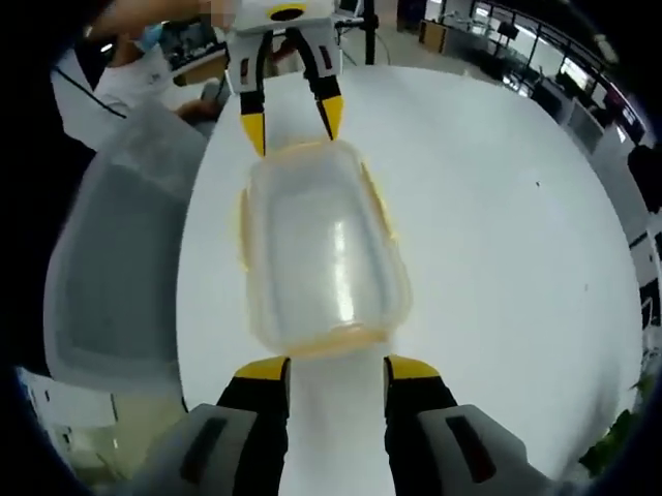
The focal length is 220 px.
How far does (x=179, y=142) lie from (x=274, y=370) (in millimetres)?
421

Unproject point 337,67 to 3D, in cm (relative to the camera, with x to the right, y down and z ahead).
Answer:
(0.3, -17.3, 14.8)

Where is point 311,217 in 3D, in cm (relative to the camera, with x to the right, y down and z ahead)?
(-2.6, -4.3, 24.9)

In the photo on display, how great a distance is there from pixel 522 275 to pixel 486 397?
155 mm

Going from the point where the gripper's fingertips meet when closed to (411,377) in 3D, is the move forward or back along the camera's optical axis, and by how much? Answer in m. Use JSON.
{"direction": "back", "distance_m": 0.047}

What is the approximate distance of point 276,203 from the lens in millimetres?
261

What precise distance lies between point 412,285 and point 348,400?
0.424 feet

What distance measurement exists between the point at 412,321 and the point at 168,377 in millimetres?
288

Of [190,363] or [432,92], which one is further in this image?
[432,92]

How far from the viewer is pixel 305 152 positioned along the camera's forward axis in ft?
0.957

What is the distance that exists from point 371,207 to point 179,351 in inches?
11.40

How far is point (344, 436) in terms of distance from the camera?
156mm

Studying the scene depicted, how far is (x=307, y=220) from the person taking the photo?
0.248 m

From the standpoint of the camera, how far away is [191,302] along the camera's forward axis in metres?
0.218

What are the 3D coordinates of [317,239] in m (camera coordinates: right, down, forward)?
(-0.019, -0.017, 0.238)

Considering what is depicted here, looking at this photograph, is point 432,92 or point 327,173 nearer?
point 327,173

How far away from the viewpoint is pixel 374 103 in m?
0.345

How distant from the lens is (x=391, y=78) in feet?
1.335

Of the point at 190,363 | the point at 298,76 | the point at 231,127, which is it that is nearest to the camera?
the point at 190,363

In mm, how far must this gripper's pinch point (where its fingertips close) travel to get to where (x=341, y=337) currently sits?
71

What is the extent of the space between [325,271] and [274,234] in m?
0.075

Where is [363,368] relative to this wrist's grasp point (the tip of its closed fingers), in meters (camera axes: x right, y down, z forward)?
(0.016, 0.050, 0.056)

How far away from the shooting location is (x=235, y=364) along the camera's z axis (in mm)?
190

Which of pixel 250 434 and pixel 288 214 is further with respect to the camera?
pixel 288 214

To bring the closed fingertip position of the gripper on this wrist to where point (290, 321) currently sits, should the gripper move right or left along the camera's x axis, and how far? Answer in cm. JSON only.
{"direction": "left", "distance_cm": 5.4}

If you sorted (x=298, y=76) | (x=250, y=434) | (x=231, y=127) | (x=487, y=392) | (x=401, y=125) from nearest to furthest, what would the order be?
(x=250, y=434), (x=487, y=392), (x=401, y=125), (x=231, y=127), (x=298, y=76)

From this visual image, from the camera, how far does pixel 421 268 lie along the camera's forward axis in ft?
0.711
